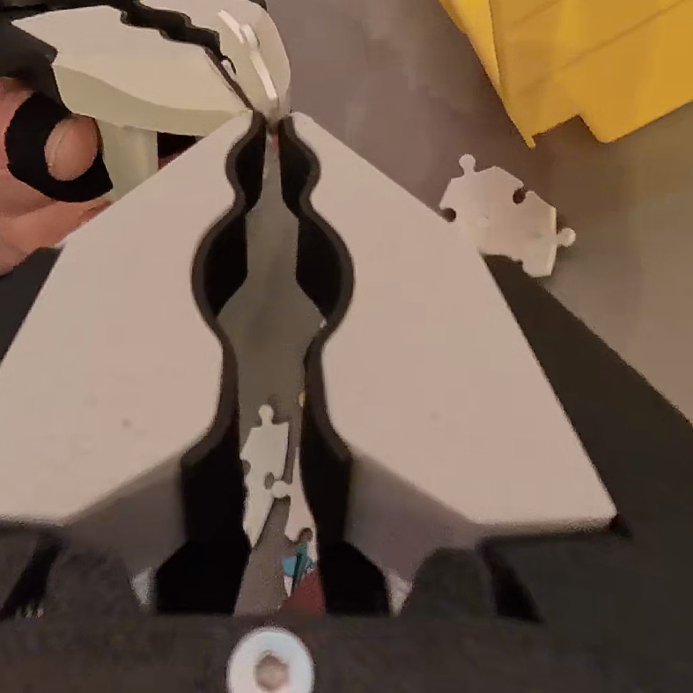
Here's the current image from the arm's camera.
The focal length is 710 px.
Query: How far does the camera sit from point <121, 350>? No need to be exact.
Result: 3 in
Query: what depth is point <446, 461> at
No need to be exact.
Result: 3 in
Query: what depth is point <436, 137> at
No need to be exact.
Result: 11 in
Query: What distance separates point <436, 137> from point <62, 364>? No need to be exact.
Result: 9 in
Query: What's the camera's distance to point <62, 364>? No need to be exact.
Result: 3 in
